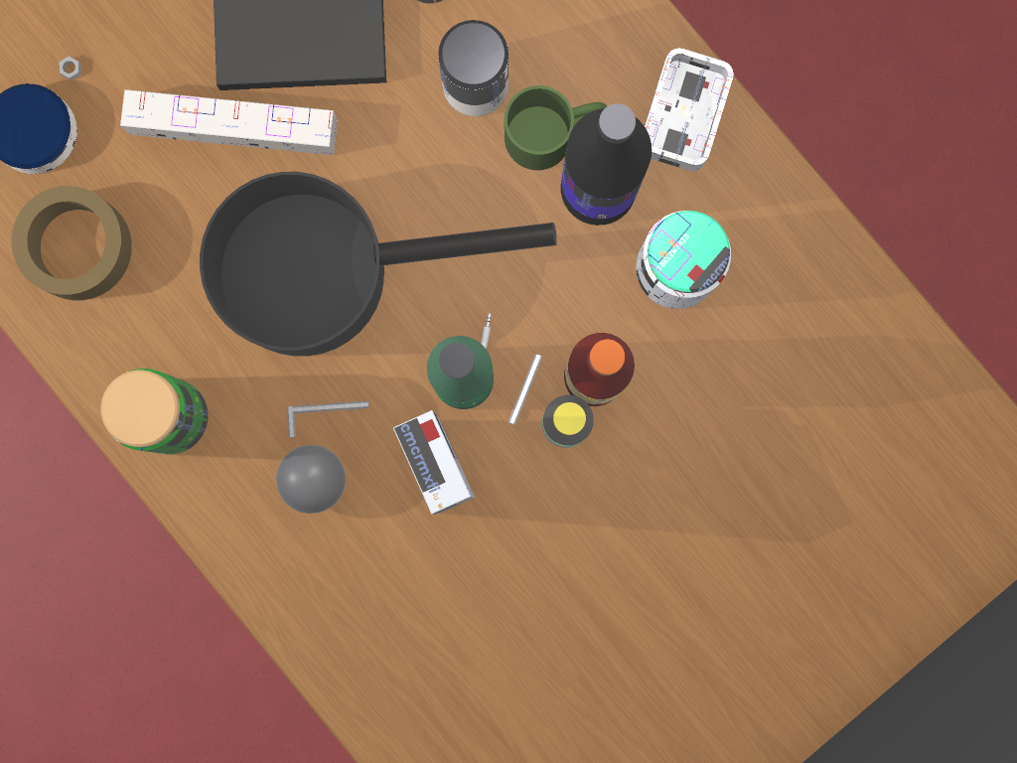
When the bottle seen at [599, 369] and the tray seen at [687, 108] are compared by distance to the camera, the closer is the bottle.
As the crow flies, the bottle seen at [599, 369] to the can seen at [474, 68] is 1.1 feet.
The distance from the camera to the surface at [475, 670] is 5.6 feet.
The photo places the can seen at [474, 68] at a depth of 5.3 feet.
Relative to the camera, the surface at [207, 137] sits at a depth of 5.6 feet.
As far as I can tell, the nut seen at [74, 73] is 5.7 feet from the camera.
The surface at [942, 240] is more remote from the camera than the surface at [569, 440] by 3.0 feet.
